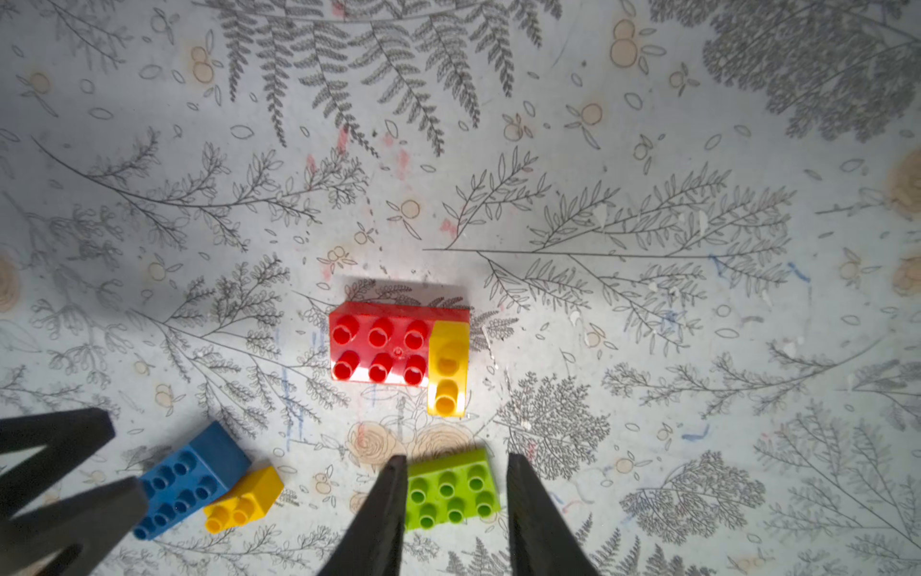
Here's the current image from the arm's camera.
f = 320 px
If the glossy blue rectangular plastic brick at pixel (196, 474) were picked up and set down at the lime-green brick at pixel (452, 495), it would have traveled across the image to the right.
In this picture, the small yellow plastic brick at pixel (251, 497) is positioned, with respect to the lime-green brick at pixel (452, 495), to the left.
